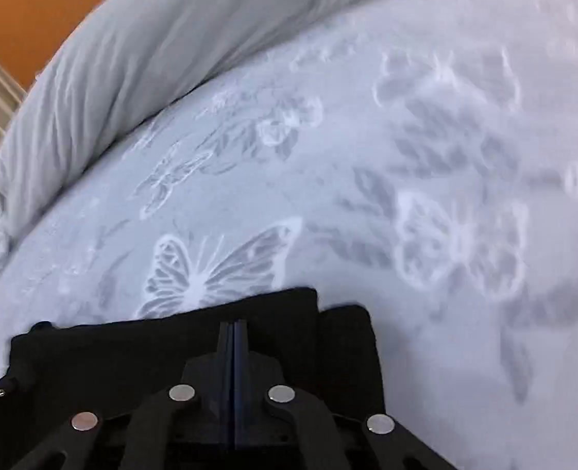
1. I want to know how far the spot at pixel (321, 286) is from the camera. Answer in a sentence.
That's 16.5 cm.
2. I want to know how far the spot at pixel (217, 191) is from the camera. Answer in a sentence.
That's 27.2 cm.
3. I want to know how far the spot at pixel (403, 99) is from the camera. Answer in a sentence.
That's 23.8 cm.
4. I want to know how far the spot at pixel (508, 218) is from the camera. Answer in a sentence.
That's 13.5 cm.
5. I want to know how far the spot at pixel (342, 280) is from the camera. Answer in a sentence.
That's 16.1 cm.
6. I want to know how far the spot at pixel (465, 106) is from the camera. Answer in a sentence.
That's 19.9 cm.
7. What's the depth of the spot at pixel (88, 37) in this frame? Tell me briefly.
Maybe 43.4 cm.
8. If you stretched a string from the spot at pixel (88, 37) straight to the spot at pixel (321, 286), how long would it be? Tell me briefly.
Close to 63.1 cm.
